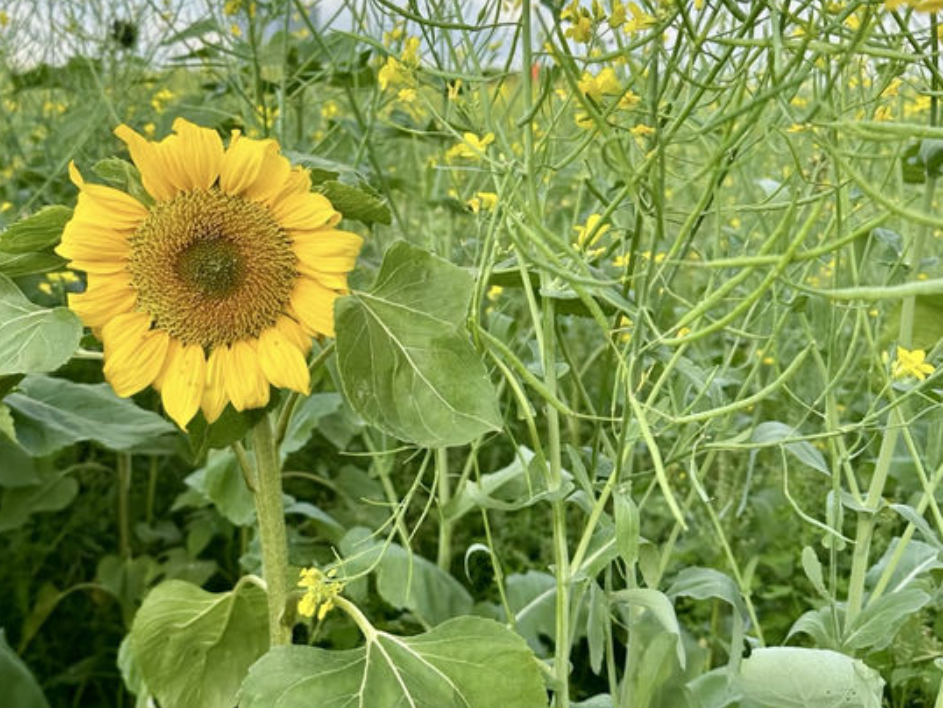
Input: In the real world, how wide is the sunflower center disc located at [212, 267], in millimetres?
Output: 82 millimetres
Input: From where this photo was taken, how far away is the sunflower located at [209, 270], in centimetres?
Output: 84.9 centimetres
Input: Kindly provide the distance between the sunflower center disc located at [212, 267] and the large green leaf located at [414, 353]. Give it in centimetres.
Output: 11.0 centimetres
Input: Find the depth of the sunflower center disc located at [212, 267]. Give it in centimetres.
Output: 84.9 centimetres
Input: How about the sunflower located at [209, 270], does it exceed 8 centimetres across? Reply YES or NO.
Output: YES
